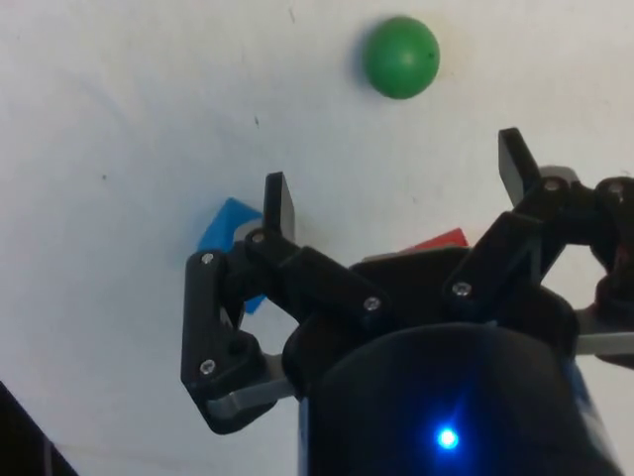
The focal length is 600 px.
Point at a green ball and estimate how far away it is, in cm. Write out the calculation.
Position in the image: (401, 54)
Edges: (374, 30), (428, 85)
Size in pixels = sqrt((428 - 374)**2 + (85 - 30)**2) = 77 px
Physical size ~ 4.2 cm
Distance = focal length * physical size / size in pixels = 600 * 4.2 / 77 = 32.7 cm
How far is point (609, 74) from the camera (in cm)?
37.4
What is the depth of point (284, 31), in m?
0.353
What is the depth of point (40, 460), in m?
0.620
